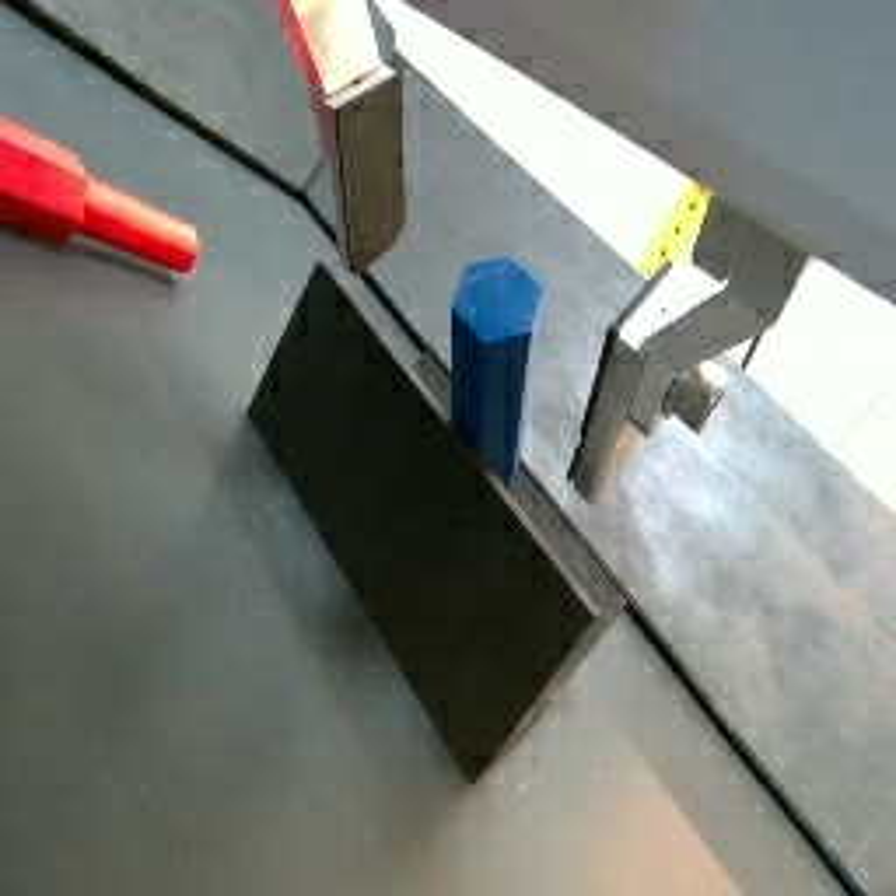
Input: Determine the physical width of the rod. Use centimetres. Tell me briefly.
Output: About 1.9 cm.
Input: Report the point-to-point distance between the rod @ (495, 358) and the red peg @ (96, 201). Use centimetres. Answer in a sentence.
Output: My estimate is 14.7 cm.
